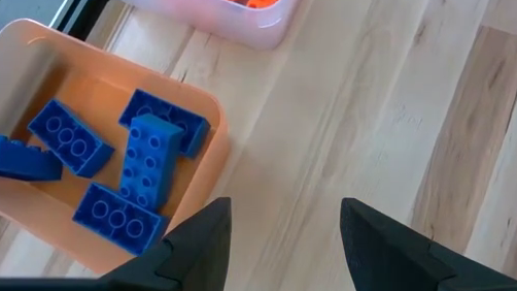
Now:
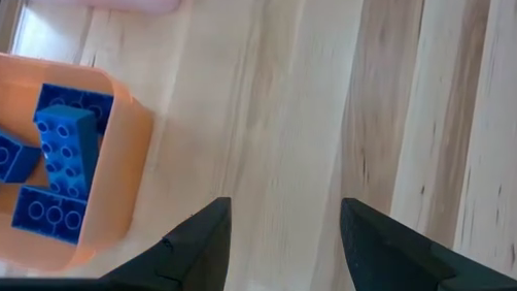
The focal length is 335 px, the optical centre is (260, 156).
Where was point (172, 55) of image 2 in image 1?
[262, 89]
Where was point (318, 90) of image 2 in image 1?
[399, 157]
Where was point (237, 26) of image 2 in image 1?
[331, 78]
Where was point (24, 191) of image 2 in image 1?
[92, 188]
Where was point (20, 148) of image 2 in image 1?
[99, 144]
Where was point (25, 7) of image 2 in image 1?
[129, 12]
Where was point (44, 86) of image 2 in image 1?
[137, 91]
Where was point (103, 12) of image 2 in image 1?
[203, 35]
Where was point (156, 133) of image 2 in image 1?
[230, 160]
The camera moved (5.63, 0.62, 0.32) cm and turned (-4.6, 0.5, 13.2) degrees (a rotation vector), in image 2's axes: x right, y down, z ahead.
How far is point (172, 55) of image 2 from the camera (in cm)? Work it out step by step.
In image 1: (262, 89)
Lens distortion: small
With the camera's turn undone = (262, 89) rotated by (4.6, -0.5, -13.2) degrees = (240, 62)
Parallax in x = 240 - 172 = 68 px
Pixels from centre = 240 - 260 = -20 px
Depth = (focal length * move right - pixels from centre * move ahead) / parallax = (335 * 5.63 - (-20) * 0.32) / 68 = (1886.05 - (-6.4)) / 68 = 1892.45 / 68 = 27.8 cm
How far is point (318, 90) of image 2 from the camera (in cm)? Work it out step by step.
In image 1: (399, 157)
Lens distortion: small
With the camera's turn undone = (399, 157) rotated by (4.6, -0.5, -13.2) degrees = (390, 99)
Parallax in x = 390 - 318 = 72 px
Pixels from centre = 390 - 260 = 130 px
Depth = (focal length * move right - pixels from centre * move ahead) / parallax = (335 * 5.63 - 130 * 0.32) / 72 = (1886.05 - 41.6) / 72 = 1844.45 / 72 = 25.6 cm
